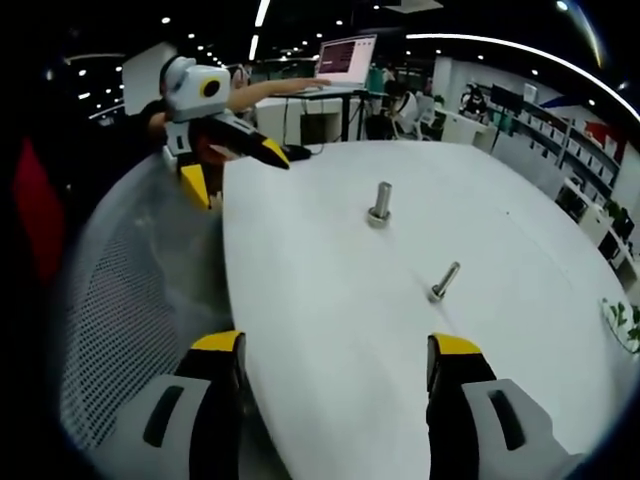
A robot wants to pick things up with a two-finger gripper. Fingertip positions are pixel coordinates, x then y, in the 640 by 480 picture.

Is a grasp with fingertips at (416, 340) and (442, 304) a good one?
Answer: No

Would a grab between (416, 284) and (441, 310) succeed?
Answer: No

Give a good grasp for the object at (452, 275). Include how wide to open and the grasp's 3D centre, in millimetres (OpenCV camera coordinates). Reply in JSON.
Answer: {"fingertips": [[432, 272], [456, 295]], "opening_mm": 38, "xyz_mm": [125, 42, 201]}

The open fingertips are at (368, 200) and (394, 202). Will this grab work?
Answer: Yes

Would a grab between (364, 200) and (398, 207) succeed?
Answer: Yes

